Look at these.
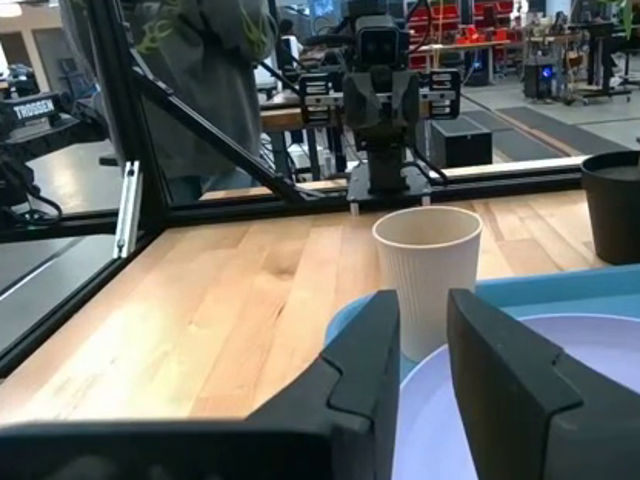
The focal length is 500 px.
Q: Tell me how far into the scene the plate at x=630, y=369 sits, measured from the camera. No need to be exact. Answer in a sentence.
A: It's about 34 cm away.
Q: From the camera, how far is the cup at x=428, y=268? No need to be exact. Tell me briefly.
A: About 33 cm.
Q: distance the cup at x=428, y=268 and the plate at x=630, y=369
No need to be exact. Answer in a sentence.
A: They're about 17 cm apart.
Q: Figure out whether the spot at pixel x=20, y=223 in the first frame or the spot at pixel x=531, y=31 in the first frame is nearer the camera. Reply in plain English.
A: The spot at pixel x=20, y=223 in the first frame, by the look of it.
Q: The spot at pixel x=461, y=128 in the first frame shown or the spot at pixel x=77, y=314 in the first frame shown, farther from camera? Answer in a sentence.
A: That would be the spot at pixel x=461, y=128 in the first frame shown.
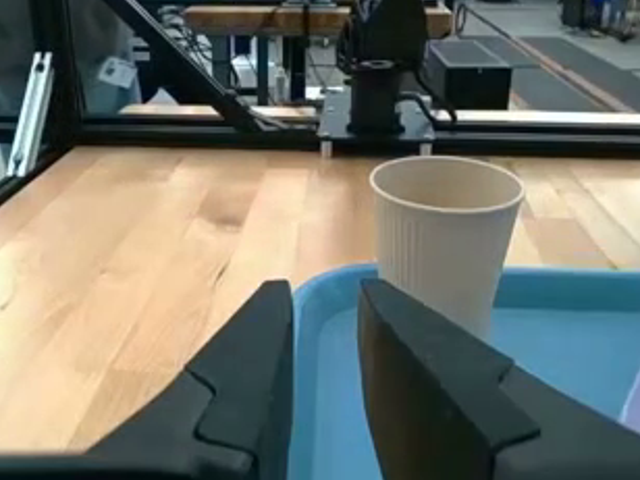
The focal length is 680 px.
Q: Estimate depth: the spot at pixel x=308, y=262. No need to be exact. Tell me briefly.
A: 51 cm from the camera.
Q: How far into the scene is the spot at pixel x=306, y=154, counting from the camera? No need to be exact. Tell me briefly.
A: Roughly 74 cm from the viewpoint.
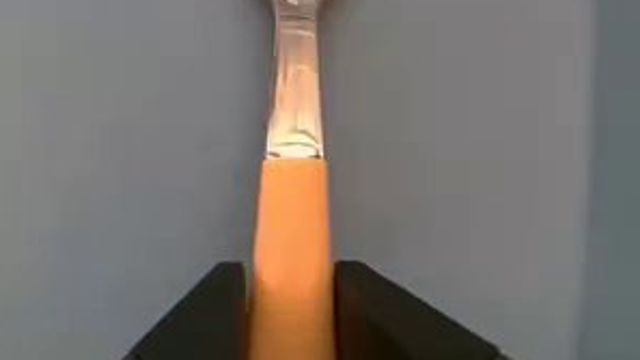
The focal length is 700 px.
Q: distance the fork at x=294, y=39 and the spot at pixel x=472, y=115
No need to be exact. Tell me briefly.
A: Approximately 4 cm.
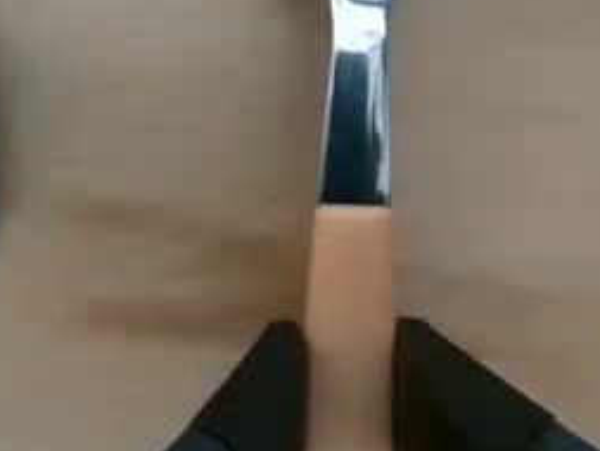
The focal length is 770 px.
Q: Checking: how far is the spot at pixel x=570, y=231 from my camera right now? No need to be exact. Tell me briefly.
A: 13 cm or so.
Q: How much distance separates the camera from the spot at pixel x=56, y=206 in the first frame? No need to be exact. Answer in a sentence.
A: I'd estimate 84 cm.
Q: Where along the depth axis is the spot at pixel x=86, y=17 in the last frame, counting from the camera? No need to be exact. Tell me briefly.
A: 11 cm from the camera.
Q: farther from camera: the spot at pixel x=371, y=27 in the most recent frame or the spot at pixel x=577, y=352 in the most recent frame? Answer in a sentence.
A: The more distant is the spot at pixel x=577, y=352 in the most recent frame.
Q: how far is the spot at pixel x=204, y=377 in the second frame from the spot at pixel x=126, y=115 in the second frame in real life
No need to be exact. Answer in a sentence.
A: It's about 77 cm.
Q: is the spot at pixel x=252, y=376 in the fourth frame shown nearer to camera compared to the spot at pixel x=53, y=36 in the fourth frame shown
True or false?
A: true
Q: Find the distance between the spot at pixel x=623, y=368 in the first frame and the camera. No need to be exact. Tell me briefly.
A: Around 33 cm.
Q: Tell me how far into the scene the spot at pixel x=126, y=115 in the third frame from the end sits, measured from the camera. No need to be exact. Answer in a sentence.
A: It's about 79 cm away.
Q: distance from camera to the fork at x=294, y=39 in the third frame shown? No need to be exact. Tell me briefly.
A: Maybe 11 cm.
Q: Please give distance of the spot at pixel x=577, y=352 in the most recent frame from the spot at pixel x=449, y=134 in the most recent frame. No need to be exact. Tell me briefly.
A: 5 cm
